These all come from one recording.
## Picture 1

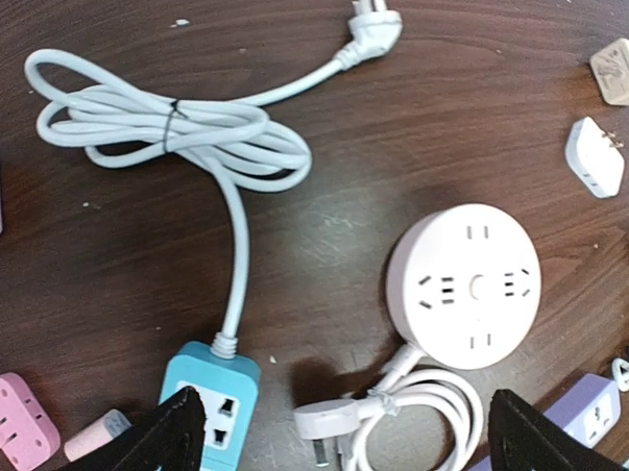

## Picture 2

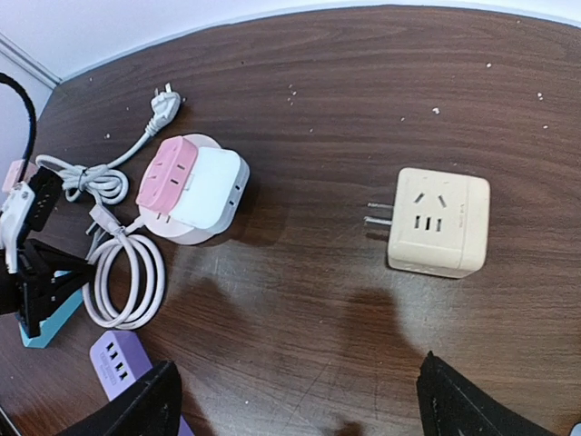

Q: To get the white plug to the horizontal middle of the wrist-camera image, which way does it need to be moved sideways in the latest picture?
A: left
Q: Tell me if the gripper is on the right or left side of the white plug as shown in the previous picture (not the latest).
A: left
